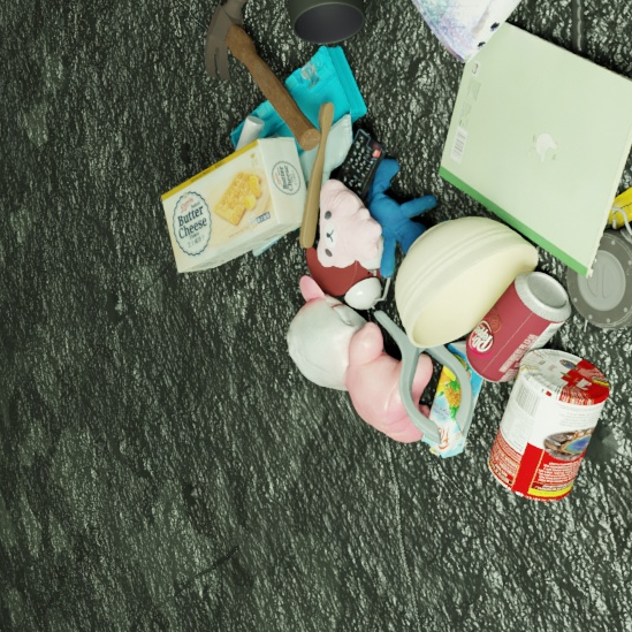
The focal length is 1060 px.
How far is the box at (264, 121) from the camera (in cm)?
127.9
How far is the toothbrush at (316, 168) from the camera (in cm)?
119.3
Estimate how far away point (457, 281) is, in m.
0.999
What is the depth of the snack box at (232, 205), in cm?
126.4
